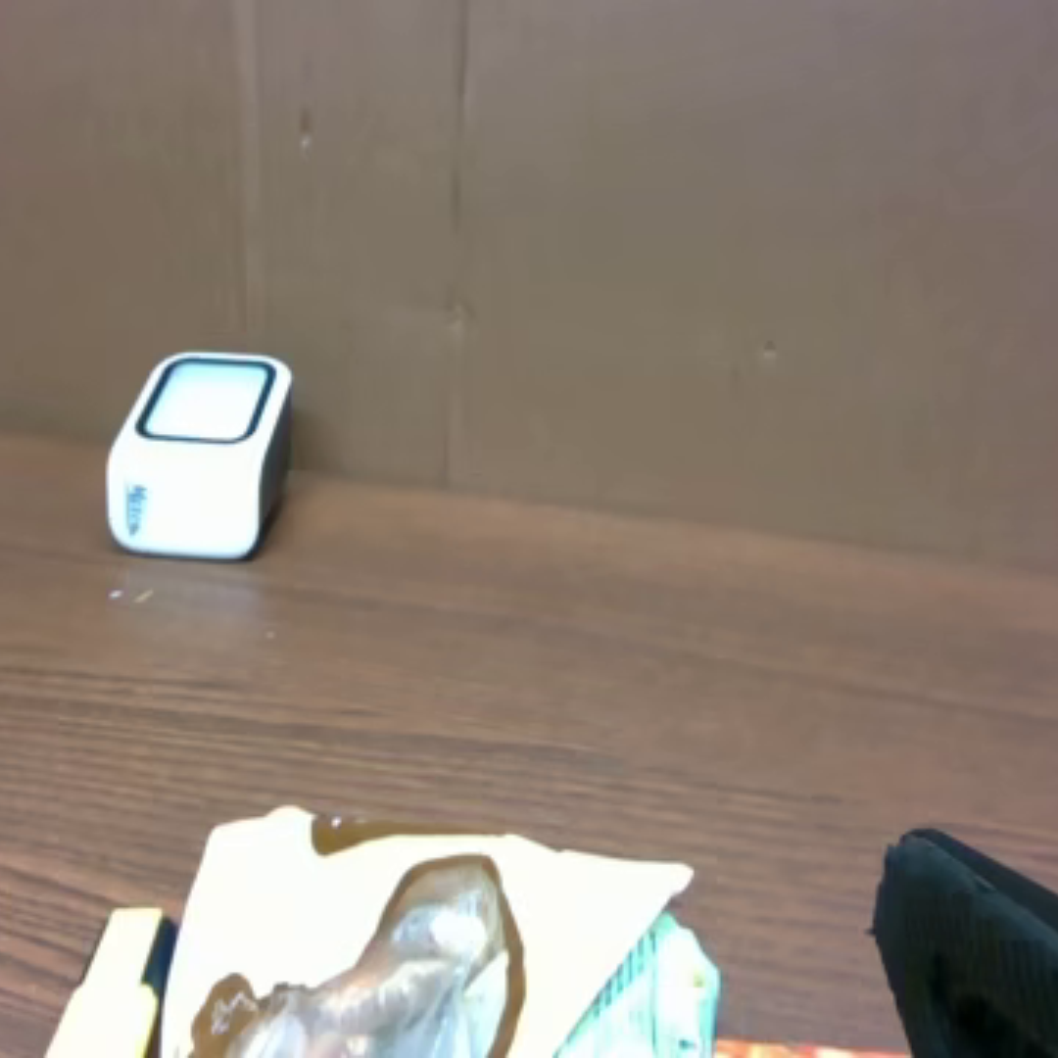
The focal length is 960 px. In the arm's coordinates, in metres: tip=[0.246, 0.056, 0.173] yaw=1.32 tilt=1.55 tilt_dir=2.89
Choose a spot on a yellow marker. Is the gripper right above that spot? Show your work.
Yellow marker: at (124, 971)
Going straight down, the gripper lands: below the image
Error right in the image: about -0.080 m
Error up in the image: about 0.116 m
Image right, in the arm's axes = (cos(yaw), sin(yaw)) = (cos(1.32), sin(1.32)) = (0.248, 0.969)
Image up, in the arm's axes = (-sin(yaw), cos(yaw)) = (-0.969, 0.248)
Move = error right * image right + error up * image up = -0.080 * (0.248, 0.969) + 0.116 * (-0.969, 0.248) = (-0.132, -0.049) m
Goal = tip + move = (0.246, 0.056) + (-0.132, -0.049) = (0.114, 0.007) m
Distance to move = sqrt((-0.132)^2 + (-0.049)^2) = 0.141 m
Lined up (within 0.02 m)? 0.141 >= 0.02, so no
